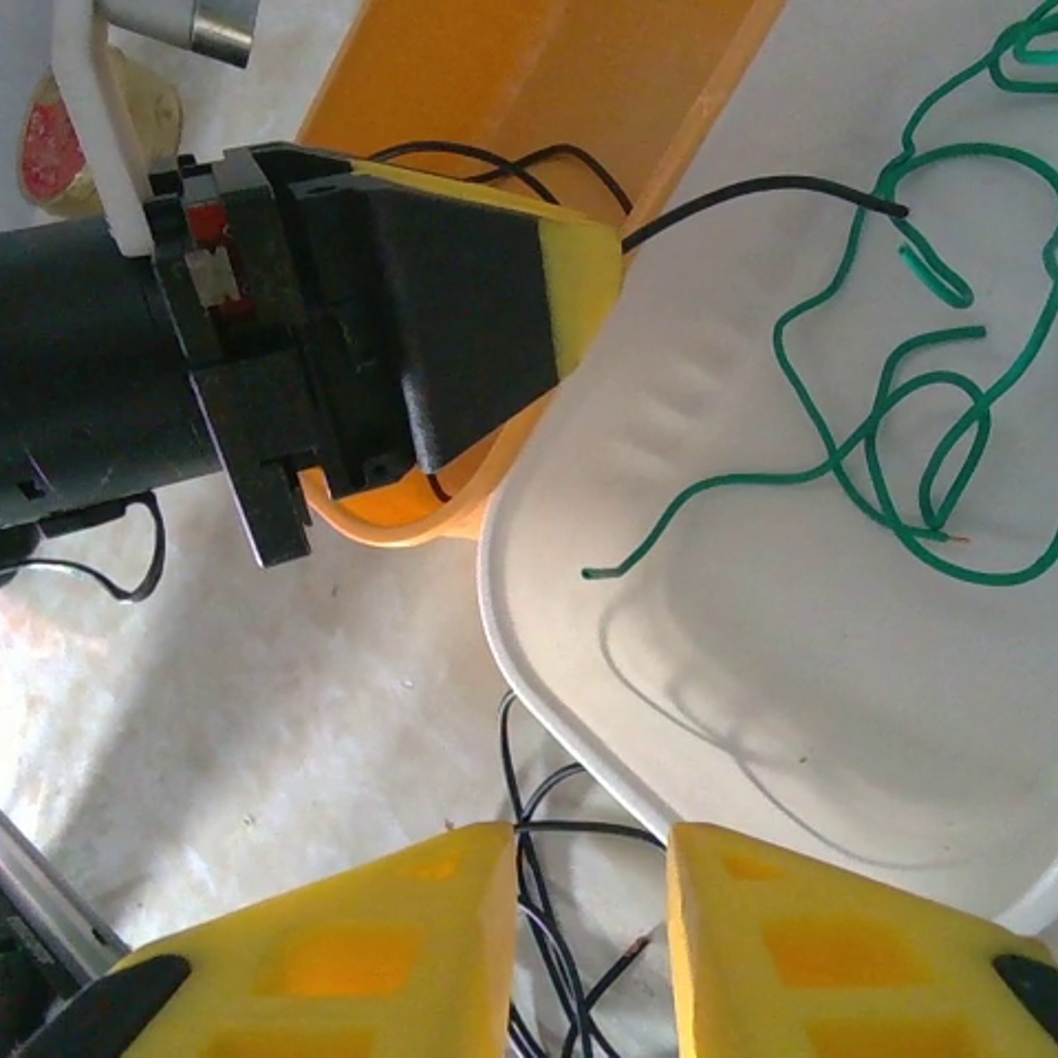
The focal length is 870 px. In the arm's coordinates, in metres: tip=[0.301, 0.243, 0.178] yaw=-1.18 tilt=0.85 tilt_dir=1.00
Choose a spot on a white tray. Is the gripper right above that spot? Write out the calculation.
White tray: at (790, 684)
Going straight down, the gripper lands at: (927, 780)
Offset right in the picture ≈ -0.036 m
Offset up in the picture ≈ 0.027 m
Picture right, in the arm's axes = (cos(yaw), sin(yaw)) = (cos(-1.18), sin(-1.18)) = (0.381, -0.925)
Picture up, in the arm's axes = (-sin(yaw), cos(yaw)) = (0.925, 0.381)
Move = offset right × picture right + offset up × picture up = -0.036 × (0.381, -0.925) + 0.027 × (0.925, 0.381) = (0.011, 0.044) m
New position = tip + move = (0.301, 0.243) + (0.011, 0.044) = (0.312, 0.287) m
Length of the move = √(0.011² + 0.044²) = 0.045 m
Lined up (within 0.02 m)? 0.045 ≥ 0.02, so no
